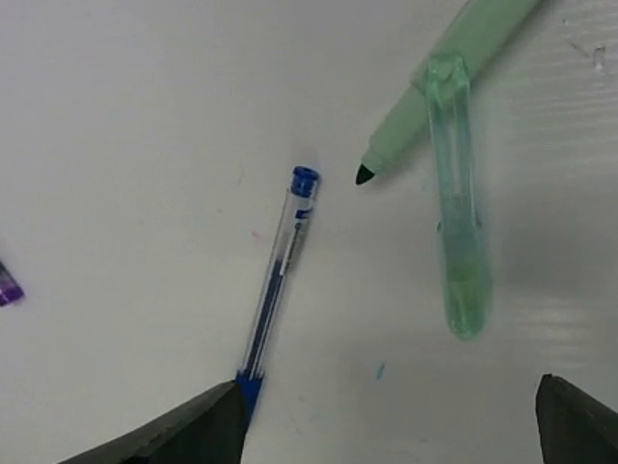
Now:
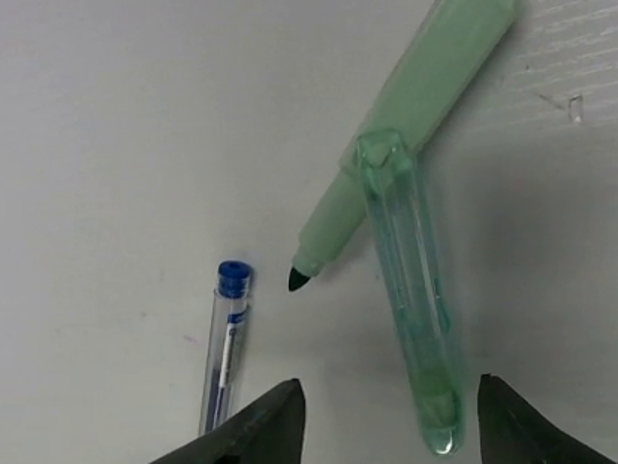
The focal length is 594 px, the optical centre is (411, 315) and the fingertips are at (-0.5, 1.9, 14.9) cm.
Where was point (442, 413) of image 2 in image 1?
[468, 299]
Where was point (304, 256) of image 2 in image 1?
[372, 154]
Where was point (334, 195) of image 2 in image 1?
[404, 104]
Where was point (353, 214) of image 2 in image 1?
[416, 123]
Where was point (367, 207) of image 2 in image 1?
[430, 116]
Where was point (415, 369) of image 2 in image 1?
[448, 264]
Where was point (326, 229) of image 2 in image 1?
[393, 134]
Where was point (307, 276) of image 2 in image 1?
[373, 172]
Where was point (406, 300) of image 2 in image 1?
[450, 198]
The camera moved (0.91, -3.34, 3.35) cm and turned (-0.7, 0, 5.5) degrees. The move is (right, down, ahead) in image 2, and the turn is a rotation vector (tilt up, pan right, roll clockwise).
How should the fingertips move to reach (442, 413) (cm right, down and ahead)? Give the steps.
Same point in image 1: (468, 299)
Lens distortion: small
Corrected for the turn = (468, 299) rotated by (0.7, 0, -5.5) degrees = (466, 286)
Shift in y = 286 - 413 = -127 px
Pixels from centre = 286 - 315 = -29 px
Depth = (focal length * move down - pixels from centre * move ahead) / shift = (594 * (-3.34) - (-29) * 3.35) / (-127) = (-1983.96 - (-97.15)) / (-127) = -1886.81 / (-127) = 14.9 cm
Right of the camera = (x - centre x) * depth / focal length = (442 - 411) * 14.9 / 594 = 0.8 cm
Down from the camera = (y - centre y) * depth / focal length = (413 - 315) * 14.9 / 594 = 2.5 cm
Offset = (right, down, depth) - fingertips = (0.8, 2.5, 14.9) - (-0.5, 1.9, 14.9) = (1.3, 0.6, 0.0) cm
If I closed now, would that point be between the fingertips? yes
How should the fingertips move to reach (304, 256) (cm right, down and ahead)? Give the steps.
Same point in image 1: (372, 154)
Lens distortion: small
Corrected for the turn = (372, 154) rotated by (0.7, 0, -5.5) degrees = (356, 151)
Shift in y = 151 - 256 = -105 px
Pixels from centre = 151 - 315 = -164 px
Depth = (focal length * move down - pixels from centre * move ahead) / shift = (594 * (-3.34) - (-164) * 3.35) / (-105) = (-1983.96 - (-549.4)) / (-105) = -1434.56 / (-105) = 13.7 cm
Right of the camera = (x - centre x) * depth / focal length = (304 - 411) * 13.7 / 594 = -2.5 cm
Down from the camera = (y - centre y) * depth / focal length = (256 - 315) * 13.7 / 594 = -1.4 cm
Offset = (right, down, depth) - fingertips = (-2.5, -1.4, 13.7) - (-0.5, 1.9, 14.9) = (-2.0, -3.3, -1.2) cm
If I closed now, would that point be between the fingertips? no
